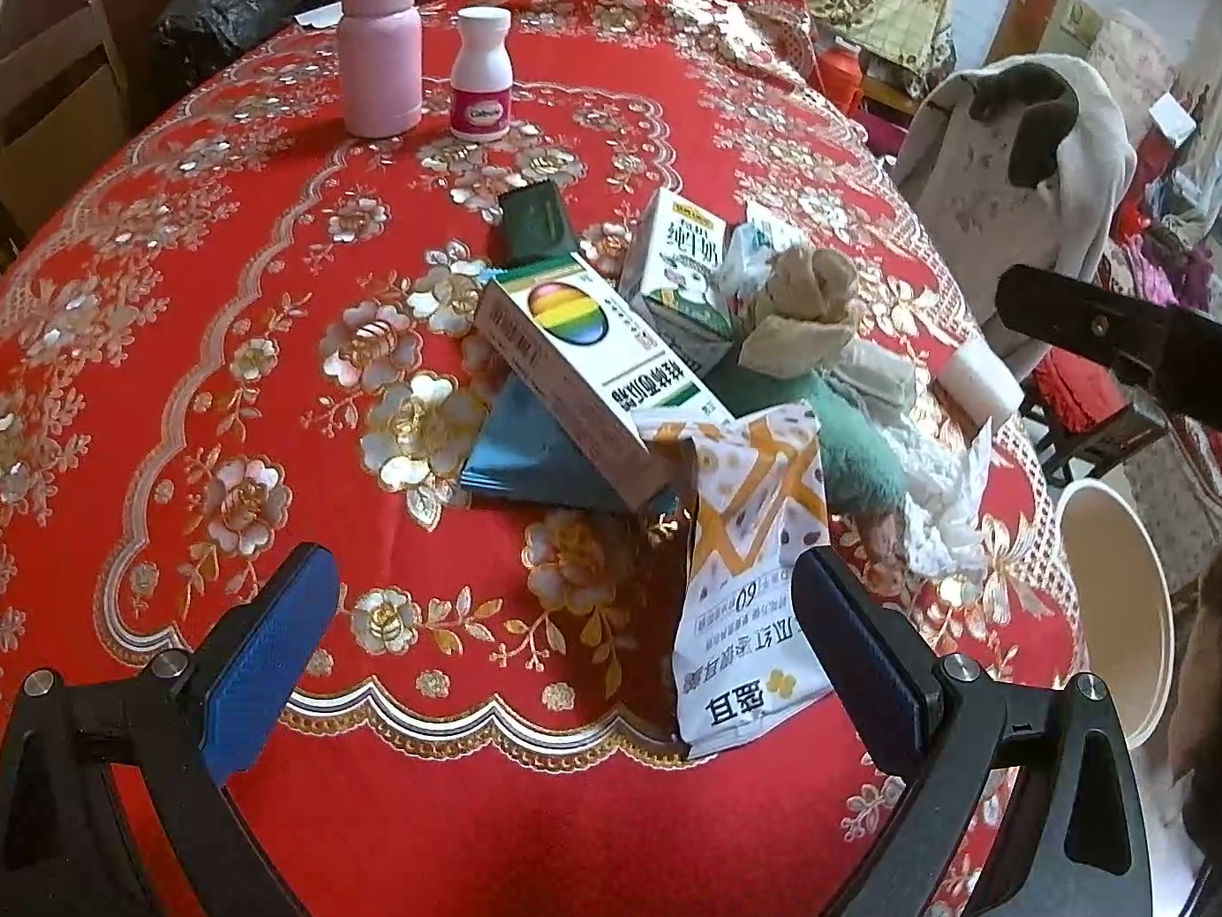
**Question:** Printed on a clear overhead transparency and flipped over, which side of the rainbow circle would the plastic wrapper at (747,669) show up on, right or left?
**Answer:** left

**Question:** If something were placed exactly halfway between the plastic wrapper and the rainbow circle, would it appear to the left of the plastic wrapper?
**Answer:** yes

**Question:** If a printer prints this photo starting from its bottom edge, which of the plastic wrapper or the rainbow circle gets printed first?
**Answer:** the plastic wrapper

